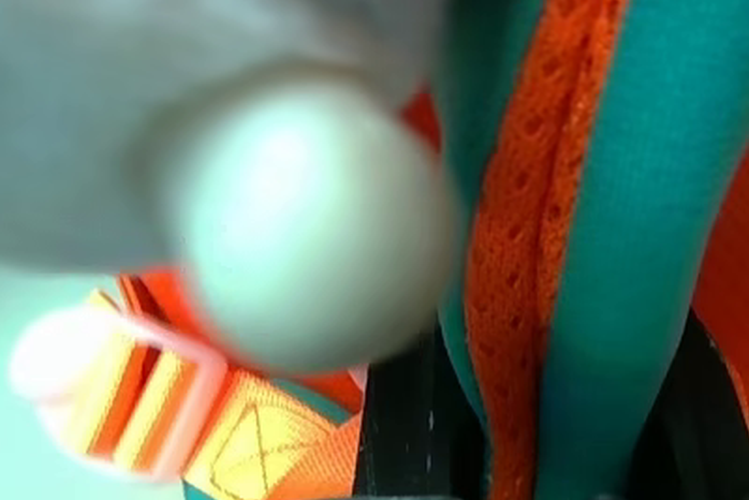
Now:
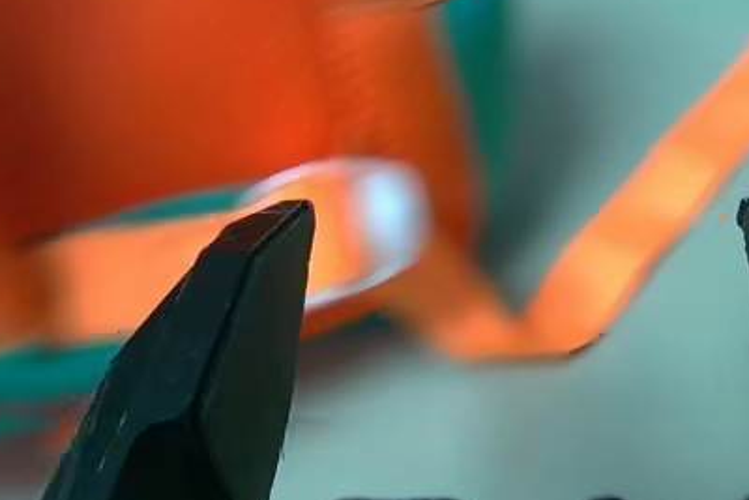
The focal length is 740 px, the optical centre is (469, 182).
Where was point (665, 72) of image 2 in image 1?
out of view
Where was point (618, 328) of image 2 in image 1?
out of view
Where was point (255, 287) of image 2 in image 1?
on the gripper
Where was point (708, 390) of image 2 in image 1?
out of view
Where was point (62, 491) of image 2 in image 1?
on the gripper
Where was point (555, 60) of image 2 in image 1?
out of view
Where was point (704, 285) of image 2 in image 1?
out of view
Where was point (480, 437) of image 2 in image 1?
out of view
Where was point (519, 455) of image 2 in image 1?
out of view
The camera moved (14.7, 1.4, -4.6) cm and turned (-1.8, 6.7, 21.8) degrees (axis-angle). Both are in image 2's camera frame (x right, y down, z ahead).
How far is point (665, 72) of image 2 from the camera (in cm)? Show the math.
In image 1: out of view, so can't triangulate
Depth by eye ≈ 29.2 cm
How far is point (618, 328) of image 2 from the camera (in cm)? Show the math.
In image 1: out of view, so can't triangulate
Depth by eye ≈ 22.9 cm
